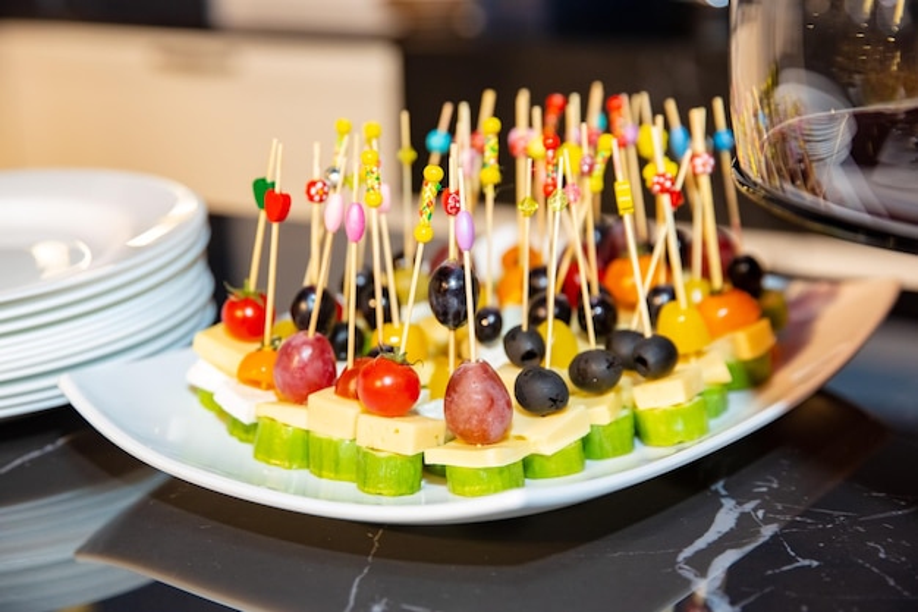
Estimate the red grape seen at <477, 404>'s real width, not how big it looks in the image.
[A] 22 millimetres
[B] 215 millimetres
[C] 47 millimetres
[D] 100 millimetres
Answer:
[A] 22 millimetres
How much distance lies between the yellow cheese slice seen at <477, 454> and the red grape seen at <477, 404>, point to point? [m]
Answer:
0.016 metres
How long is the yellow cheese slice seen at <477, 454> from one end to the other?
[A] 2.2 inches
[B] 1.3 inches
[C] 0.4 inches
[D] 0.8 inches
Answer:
[B] 1.3 inches
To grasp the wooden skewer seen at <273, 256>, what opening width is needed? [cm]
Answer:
0.3 centimetres
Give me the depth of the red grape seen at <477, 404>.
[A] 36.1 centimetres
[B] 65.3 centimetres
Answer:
[B] 65.3 centimetres
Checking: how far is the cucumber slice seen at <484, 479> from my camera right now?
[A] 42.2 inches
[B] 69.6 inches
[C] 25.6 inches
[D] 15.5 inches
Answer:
[C] 25.6 inches
